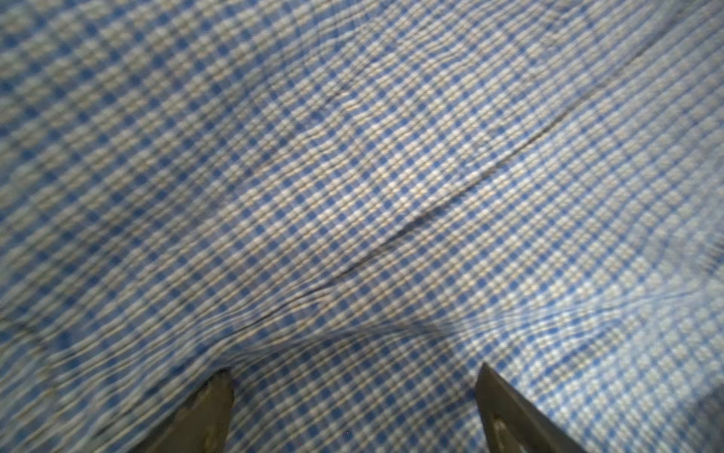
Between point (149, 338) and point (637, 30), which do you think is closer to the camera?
point (149, 338)

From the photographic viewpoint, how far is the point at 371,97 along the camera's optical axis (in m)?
0.103

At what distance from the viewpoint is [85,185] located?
0.256 feet

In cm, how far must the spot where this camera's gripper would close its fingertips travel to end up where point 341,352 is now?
1.2

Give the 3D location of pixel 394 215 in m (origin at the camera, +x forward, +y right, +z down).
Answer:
(0.103, 0.015, -0.007)

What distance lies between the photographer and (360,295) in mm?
103

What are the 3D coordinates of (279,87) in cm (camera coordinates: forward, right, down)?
(9.4, -2.9, -5.1)

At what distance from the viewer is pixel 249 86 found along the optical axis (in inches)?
3.51

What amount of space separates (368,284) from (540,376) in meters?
0.080

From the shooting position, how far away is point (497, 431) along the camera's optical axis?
81 mm

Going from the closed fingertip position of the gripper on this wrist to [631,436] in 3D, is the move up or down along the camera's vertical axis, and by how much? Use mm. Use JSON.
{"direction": "down", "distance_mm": 28}

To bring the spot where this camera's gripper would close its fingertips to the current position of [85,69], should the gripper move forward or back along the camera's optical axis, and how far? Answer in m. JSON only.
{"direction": "back", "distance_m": 0.023}

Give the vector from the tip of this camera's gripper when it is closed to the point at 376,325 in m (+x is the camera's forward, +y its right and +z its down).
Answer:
(0.010, 0.009, -0.016)

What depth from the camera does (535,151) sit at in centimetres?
10.9

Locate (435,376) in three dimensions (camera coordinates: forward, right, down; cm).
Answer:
(10.6, 3.3, 5.6)

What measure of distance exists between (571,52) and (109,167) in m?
0.185

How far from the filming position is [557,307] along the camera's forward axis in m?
0.106

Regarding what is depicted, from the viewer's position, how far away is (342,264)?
10.3 cm

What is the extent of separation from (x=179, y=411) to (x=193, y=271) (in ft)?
0.147

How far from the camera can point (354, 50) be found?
4.00 inches

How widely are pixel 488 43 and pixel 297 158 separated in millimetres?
95

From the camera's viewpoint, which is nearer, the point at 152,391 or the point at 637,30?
the point at 152,391

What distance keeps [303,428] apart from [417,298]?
66 mm
